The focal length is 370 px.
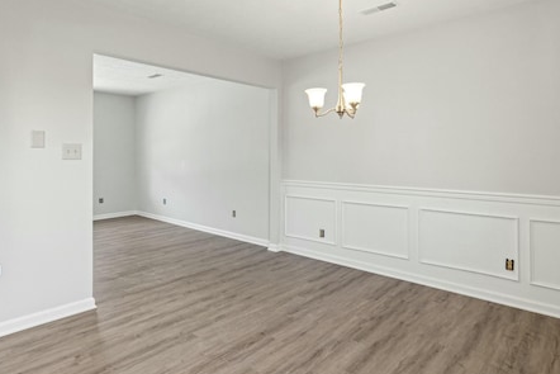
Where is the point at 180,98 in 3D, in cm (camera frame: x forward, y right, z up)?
(724, -187, 172)

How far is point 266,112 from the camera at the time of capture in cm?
549

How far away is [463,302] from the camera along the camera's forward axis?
3314 mm

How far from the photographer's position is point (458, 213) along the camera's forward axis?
3.49 metres

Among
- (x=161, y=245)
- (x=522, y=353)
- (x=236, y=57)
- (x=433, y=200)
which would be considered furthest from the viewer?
(x=161, y=245)

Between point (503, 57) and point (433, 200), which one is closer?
point (503, 57)

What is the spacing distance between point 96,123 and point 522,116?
7.64m

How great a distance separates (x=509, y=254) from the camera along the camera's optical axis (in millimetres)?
3190

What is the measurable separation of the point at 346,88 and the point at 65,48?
2331mm

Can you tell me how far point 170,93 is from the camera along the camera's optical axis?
7499 millimetres

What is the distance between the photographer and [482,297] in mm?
3366

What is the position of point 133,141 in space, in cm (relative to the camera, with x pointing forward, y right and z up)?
(850, -317, 104)

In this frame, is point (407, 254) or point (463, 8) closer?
point (463, 8)

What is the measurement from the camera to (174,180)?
7495 mm

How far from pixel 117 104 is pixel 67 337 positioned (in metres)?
6.26

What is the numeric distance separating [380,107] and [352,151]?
0.62 m

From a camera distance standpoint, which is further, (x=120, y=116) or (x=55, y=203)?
(x=120, y=116)

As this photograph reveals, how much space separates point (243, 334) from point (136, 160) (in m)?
6.52

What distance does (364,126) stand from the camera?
13.6 ft

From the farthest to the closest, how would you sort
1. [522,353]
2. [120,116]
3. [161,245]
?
[120,116]
[161,245]
[522,353]

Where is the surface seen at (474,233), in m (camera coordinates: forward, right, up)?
(3.40, 1.84, -0.44)

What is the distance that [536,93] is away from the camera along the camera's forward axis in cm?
291

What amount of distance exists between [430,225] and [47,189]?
3.42 meters
